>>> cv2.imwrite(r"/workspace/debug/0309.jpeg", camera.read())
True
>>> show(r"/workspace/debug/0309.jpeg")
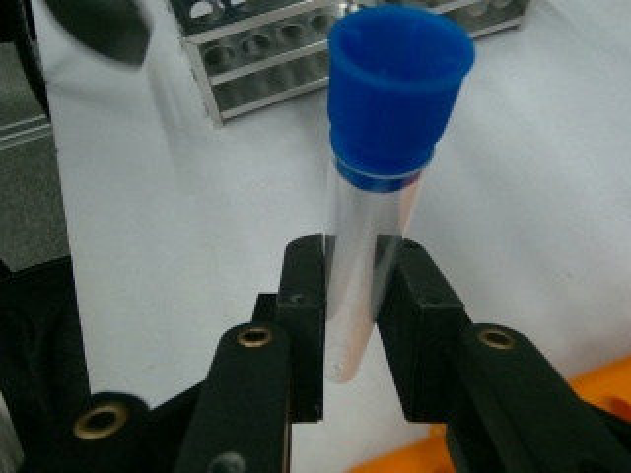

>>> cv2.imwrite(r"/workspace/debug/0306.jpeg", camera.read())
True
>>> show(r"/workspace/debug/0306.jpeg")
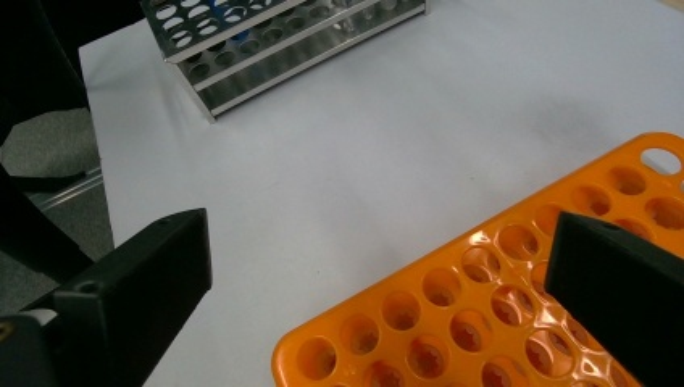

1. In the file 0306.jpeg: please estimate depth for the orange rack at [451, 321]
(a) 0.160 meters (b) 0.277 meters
a
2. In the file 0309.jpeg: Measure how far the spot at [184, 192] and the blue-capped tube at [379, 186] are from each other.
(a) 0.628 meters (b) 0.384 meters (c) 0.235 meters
c
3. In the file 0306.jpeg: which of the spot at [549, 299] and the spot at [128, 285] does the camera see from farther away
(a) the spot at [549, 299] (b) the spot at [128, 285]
a
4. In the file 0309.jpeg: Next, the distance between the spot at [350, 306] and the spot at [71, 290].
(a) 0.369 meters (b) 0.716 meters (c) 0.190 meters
a
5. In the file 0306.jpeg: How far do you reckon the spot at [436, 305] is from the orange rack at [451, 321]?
0.012 meters
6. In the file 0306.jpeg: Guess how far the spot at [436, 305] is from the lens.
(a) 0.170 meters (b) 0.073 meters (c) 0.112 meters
a
